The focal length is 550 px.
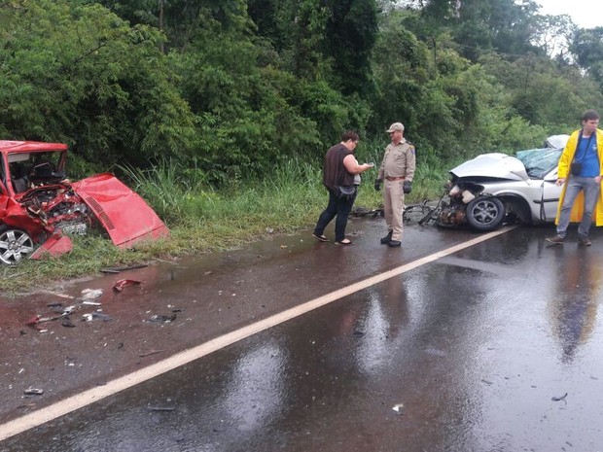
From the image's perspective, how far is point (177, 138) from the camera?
33.2ft

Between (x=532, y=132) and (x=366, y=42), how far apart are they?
558 inches

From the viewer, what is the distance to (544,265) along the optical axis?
7.14m

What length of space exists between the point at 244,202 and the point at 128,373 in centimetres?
608

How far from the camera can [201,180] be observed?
1055 cm

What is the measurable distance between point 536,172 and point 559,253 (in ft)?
7.05

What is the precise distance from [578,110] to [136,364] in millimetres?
33153

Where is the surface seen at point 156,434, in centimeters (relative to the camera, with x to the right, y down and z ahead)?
(-86, 124, 327)

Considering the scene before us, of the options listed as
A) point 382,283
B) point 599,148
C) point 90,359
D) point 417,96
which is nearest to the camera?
point 90,359

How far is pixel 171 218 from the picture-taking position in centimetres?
902

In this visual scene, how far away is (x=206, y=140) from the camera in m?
10.9

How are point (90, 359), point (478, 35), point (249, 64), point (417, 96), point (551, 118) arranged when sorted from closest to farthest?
1. point (90, 359)
2. point (249, 64)
3. point (417, 96)
4. point (551, 118)
5. point (478, 35)

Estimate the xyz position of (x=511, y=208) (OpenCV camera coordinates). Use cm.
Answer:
(362, -30, 954)

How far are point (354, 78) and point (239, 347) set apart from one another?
1169cm

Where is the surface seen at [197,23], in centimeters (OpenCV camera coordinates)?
(-232, -453, 1238)

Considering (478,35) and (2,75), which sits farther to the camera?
(478,35)

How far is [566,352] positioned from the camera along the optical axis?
4.49m

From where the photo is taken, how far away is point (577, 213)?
853 centimetres

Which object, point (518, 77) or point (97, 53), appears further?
point (518, 77)

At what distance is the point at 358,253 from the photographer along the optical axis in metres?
7.79

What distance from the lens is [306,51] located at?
14.4 m

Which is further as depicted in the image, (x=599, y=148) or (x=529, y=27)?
(x=529, y=27)

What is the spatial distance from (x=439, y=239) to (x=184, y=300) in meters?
4.62
